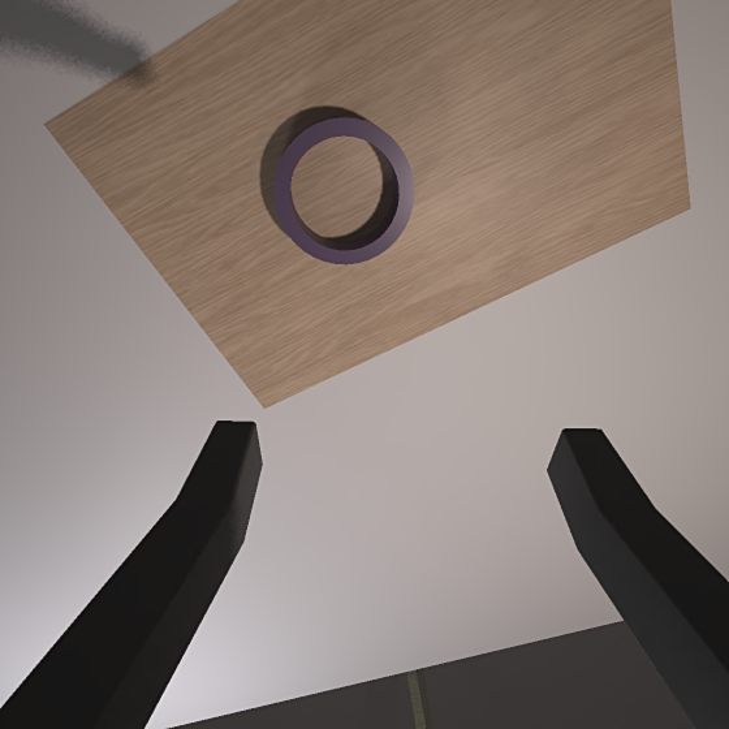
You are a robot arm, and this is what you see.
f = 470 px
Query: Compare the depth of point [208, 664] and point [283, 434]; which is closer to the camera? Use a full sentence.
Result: Of point [208, 664] and point [283, 434], the shallower in depth is point [283, 434].
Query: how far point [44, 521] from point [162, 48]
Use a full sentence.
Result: The direct distance between point [44, 521] and point [162, 48] works out to 0.458 meters.
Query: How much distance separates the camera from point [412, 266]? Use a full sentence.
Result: Point [412, 266] has a depth from the camera of 0.380 meters.
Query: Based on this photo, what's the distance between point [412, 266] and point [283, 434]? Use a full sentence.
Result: The Euclidean distance from point [412, 266] to point [283, 434] measures 0.204 meters.
